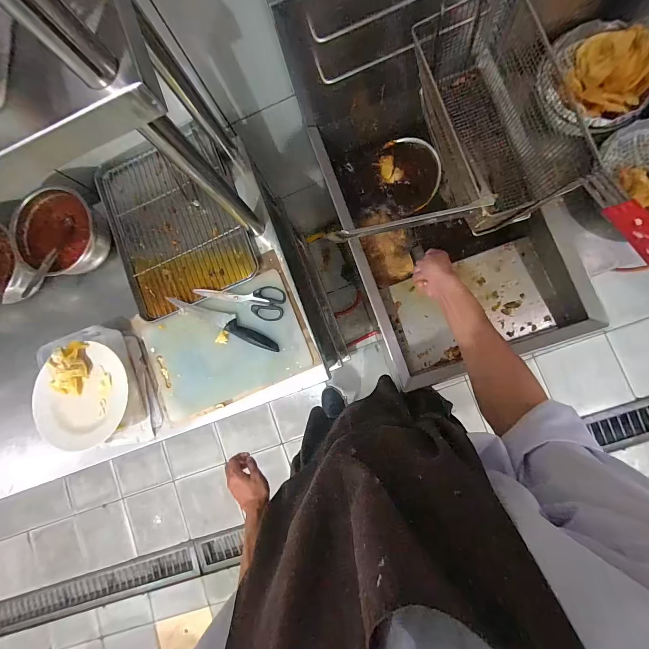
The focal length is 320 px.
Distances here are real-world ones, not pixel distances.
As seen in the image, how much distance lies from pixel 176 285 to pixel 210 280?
8.4 centimetres

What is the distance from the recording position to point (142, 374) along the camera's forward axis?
734 mm

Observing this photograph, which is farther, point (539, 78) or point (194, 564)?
point (194, 564)

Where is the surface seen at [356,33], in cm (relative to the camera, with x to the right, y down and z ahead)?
(5.4, -48.5, 53.1)

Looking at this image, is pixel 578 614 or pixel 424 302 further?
pixel 424 302

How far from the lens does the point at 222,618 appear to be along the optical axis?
0.858 ft

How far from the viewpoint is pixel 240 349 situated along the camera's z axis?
2.308ft

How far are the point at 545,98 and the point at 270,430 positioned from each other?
1.51 metres

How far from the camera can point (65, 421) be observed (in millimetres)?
670

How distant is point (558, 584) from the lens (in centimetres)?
16.8

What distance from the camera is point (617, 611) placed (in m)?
0.15

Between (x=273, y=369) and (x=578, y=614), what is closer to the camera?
(x=578, y=614)

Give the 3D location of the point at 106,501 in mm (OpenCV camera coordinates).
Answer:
(-1167, 951, 1706)

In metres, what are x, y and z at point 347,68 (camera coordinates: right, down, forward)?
(0.042, -0.455, 0.565)

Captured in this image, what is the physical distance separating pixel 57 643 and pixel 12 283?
2.09 m

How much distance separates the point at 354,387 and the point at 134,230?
1.09 meters

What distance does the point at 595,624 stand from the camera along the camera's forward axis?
14.8 centimetres

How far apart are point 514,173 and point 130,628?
2497 mm

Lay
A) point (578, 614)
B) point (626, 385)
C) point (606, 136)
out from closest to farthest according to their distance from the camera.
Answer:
point (578, 614), point (606, 136), point (626, 385)

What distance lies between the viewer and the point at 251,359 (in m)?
0.70

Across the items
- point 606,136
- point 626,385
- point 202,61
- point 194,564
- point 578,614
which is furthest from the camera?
point 194,564

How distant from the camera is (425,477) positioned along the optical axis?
275 millimetres

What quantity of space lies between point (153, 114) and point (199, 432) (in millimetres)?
1542
